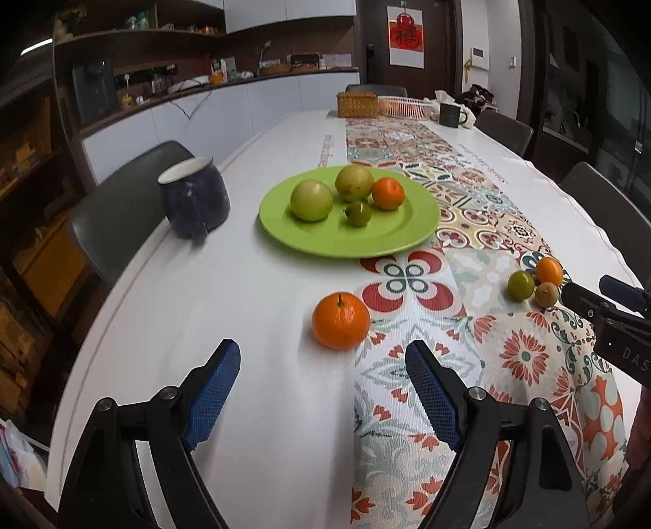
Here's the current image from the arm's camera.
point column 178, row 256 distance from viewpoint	271mm.
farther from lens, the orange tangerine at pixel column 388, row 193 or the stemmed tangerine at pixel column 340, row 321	The orange tangerine.
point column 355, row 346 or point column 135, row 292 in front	Point column 355, row 346.
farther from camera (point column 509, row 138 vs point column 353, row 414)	Point column 509, row 138.
